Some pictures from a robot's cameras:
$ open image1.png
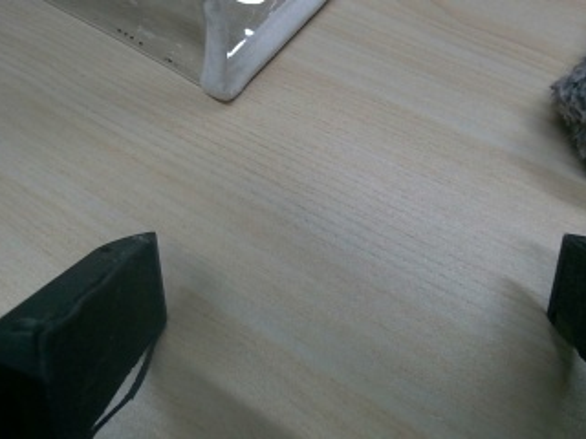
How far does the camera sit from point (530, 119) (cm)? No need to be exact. About 12 cm.
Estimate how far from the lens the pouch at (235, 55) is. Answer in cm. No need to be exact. About 14 cm.
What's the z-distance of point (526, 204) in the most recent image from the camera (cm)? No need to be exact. About 11 cm.
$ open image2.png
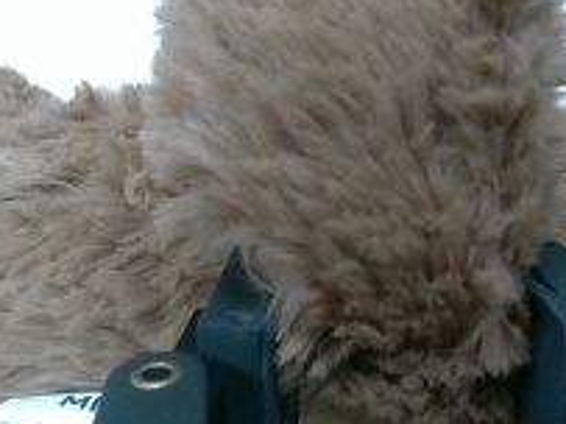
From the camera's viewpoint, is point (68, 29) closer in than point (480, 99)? Nope.
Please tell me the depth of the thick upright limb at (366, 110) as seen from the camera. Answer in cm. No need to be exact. About 8 cm.
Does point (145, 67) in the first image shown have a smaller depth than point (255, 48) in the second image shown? Nope.
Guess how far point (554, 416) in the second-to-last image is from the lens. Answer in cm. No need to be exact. About 8 cm.
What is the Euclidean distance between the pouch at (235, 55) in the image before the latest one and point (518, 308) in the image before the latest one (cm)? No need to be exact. About 12 cm.
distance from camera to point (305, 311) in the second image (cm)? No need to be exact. About 8 cm.
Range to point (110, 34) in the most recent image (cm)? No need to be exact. About 31 cm.
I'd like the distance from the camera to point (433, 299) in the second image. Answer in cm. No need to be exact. About 8 cm.
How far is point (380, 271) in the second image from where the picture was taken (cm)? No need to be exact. About 8 cm.
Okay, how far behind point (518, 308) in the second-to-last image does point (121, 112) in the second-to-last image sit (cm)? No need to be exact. About 4 cm.
